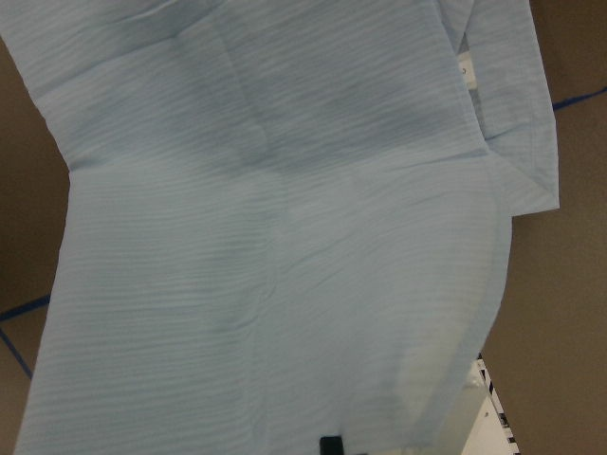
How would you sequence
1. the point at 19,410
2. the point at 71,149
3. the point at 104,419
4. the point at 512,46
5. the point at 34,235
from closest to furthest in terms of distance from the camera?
the point at 104,419 < the point at 512,46 < the point at 71,149 < the point at 34,235 < the point at 19,410

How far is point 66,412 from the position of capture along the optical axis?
0.248m

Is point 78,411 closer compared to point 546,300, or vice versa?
point 78,411

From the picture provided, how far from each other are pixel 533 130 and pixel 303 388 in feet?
0.750

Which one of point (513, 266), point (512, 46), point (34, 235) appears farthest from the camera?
point (34, 235)

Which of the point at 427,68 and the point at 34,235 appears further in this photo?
the point at 34,235

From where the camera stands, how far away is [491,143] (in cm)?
31.1

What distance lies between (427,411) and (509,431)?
28.1 cm

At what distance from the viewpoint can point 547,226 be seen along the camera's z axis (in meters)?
0.330

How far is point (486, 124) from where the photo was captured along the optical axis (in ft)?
1.012

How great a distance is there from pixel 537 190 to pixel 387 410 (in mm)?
202

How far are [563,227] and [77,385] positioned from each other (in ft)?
1.143

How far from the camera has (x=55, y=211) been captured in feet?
1.424

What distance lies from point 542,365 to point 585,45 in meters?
0.253

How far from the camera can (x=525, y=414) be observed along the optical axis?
0.392 m

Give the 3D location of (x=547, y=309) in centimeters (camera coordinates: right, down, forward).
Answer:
(19.6, 6.7, 35.4)

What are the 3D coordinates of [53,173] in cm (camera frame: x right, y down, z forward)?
(-24.0, -5.0, 41.8)

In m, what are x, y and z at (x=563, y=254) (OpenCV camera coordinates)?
(0.199, 0.022, 0.336)

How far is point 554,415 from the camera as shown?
15.18 inches

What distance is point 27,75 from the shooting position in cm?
37.6

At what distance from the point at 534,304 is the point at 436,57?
0.211 m

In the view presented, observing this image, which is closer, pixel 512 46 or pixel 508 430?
pixel 512 46

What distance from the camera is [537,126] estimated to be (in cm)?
29.7
